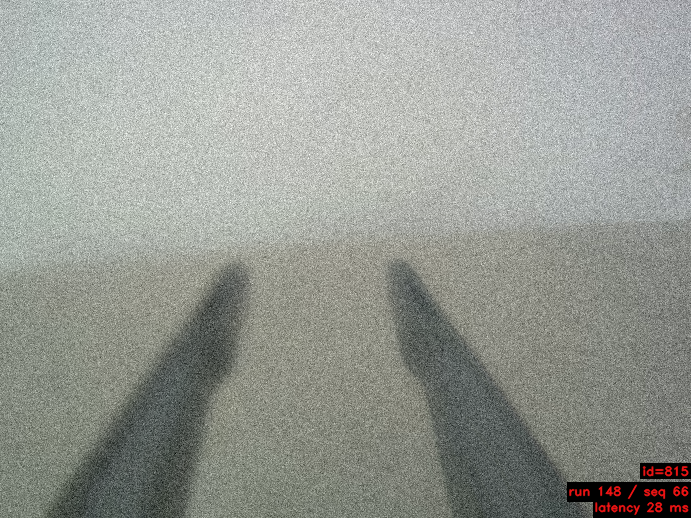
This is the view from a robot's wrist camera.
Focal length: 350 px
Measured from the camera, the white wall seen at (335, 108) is 503 millimetres away.
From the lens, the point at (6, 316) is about 294 millimetres away.
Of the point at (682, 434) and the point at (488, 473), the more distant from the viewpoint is the point at (682, 434).
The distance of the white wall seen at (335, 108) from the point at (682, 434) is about 487 millimetres.
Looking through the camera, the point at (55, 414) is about 206 millimetres away.
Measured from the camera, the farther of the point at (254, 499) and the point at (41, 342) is the point at (41, 342).
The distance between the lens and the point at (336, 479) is 177 millimetres.
